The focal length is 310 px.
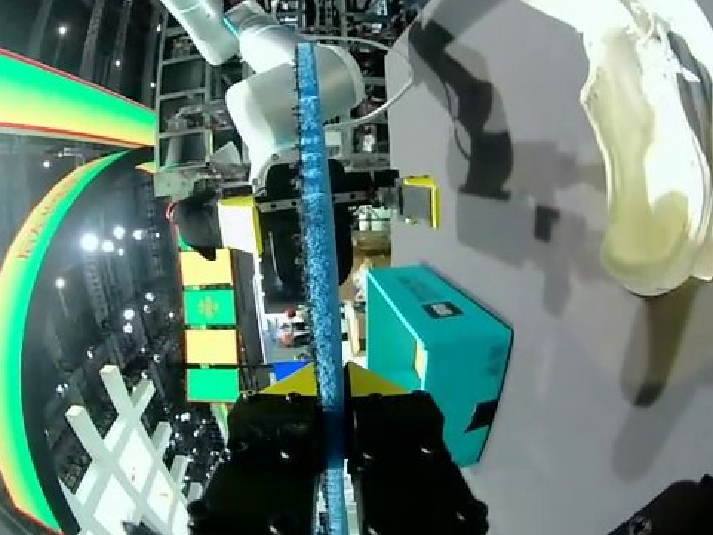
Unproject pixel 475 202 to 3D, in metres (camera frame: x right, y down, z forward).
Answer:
(0.199, -0.107, 0.492)

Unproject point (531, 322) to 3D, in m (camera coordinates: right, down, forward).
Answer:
(0.233, 0.076, 0.368)

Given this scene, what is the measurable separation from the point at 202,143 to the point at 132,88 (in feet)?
14.148

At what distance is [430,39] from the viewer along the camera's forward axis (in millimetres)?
531

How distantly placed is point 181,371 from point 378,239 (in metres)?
5.783

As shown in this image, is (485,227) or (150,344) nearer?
(485,227)

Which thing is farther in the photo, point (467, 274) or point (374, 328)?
point (374, 328)

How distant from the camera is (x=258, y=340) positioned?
6733 millimetres

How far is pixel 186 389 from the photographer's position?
6229 mm

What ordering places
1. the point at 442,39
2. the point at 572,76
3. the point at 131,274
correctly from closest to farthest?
the point at 572,76 → the point at 442,39 → the point at 131,274

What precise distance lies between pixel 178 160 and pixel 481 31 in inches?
88.83

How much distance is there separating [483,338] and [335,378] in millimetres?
369

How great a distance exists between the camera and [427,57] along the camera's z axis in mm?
563

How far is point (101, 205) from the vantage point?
4.053 m

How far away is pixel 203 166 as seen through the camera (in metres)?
2.066

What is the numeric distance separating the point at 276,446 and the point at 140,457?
6.246 m

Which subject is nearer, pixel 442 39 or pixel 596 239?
pixel 596 239

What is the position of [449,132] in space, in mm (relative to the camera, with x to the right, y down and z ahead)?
(180, -255, 541)

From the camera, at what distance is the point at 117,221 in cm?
450.9

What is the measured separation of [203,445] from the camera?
6139 mm

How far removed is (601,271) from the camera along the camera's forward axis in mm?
248

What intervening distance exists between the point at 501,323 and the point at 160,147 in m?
2.427

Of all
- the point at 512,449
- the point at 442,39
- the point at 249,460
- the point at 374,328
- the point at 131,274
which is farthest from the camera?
the point at 131,274
